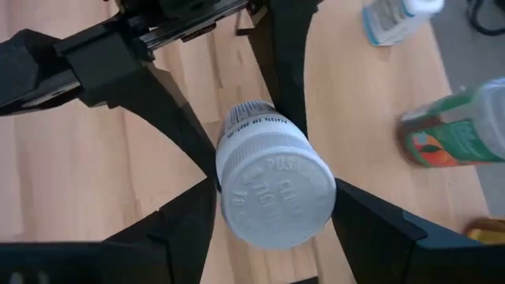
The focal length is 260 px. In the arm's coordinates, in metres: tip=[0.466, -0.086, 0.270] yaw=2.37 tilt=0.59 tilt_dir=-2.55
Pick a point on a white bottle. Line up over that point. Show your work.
White bottle: at (393, 16)
Where the gripper would land: (275, 186)
Gap right in the image ≈ 0.136 m
Gap up in the image ≈ 0.161 m
Image right, in the arm's axes = (cos(yaw), sin(yaw)) = (cos(2.37), sin(2.37)) = (-0.717, 0.697)
Image up, in the arm's axes = (-sin(yaw), cos(yaw)) = (-0.697, -0.717)
Move = gap right × image right + gap up × image up = 0.136 × (-0.717, 0.697) + 0.161 × (-0.697, -0.717) = (-0.210, -0.021) m
New position = tip + move = (0.466, -0.086) + (-0.210, -0.021) = (0.256, -0.107) m
Length of the move = √((-0.210)² + (-0.021)²) = 0.211 m
Lined up before the move (within 0.02 m)? 0.211 ≥ 0.02, so no
